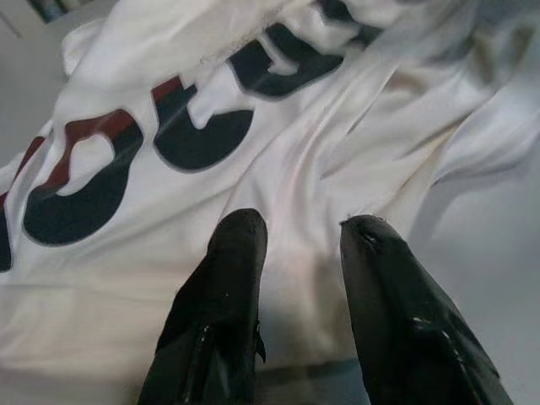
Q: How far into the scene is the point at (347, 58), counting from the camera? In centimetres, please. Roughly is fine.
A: 21 centimetres
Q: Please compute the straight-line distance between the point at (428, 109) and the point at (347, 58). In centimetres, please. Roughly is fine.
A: 7 centimetres
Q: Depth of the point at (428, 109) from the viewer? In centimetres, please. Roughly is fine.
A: 16 centimetres
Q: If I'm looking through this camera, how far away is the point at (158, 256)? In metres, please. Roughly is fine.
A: 0.15 metres
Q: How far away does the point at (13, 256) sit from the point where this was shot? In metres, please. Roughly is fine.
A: 0.18 metres
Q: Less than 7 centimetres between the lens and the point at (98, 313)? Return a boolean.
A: false
